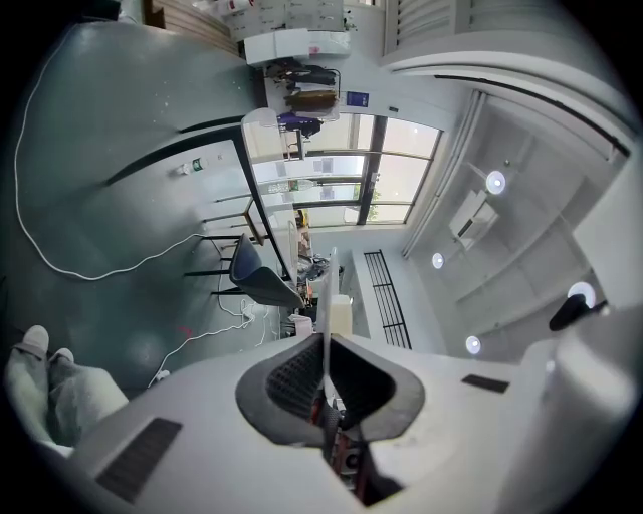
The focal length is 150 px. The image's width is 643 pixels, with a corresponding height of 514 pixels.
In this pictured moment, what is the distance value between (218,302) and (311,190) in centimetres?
406.2

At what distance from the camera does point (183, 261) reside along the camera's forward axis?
2.751 feet

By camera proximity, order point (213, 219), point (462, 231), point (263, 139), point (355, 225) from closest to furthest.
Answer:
point (263, 139) → point (213, 219) → point (462, 231) → point (355, 225)

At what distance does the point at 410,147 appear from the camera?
3.348 metres

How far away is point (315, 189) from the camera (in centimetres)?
434.4

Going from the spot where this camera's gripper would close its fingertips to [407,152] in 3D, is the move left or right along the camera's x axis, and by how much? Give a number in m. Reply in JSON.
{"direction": "right", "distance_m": 2.377}

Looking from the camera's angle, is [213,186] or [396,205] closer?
[213,186]

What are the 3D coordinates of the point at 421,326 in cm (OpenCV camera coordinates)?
(341.0, 237.7, 450.4)

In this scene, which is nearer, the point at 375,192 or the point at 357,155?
the point at 357,155

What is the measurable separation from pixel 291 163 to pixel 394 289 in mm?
5348

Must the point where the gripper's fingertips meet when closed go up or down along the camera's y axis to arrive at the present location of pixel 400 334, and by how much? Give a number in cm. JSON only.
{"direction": "down", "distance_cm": 248.7}

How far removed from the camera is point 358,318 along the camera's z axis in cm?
541.3

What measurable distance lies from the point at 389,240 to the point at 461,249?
8.838ft

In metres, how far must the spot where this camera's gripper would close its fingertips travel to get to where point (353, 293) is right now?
6.128

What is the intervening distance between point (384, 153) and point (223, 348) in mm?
5106

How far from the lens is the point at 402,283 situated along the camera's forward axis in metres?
5.439

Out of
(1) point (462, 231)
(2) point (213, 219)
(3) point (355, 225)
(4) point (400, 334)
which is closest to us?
(2) point (213, 219)

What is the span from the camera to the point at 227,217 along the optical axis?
3.628 ft

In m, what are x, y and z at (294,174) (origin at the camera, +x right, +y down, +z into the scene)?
(-0.796, -2.371, 3.905)

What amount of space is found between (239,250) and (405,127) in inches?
186.05

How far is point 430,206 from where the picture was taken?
14.005 feet

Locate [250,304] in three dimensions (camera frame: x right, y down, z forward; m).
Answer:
(-0.951, 0.605, 1.840)

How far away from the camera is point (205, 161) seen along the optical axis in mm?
813

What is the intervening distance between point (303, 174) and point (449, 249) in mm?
5524

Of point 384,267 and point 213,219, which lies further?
point 384,267

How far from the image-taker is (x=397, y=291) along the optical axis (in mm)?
5267

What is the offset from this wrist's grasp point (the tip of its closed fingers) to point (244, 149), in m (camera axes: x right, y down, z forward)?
(-0.291, -0.448, 0.332)
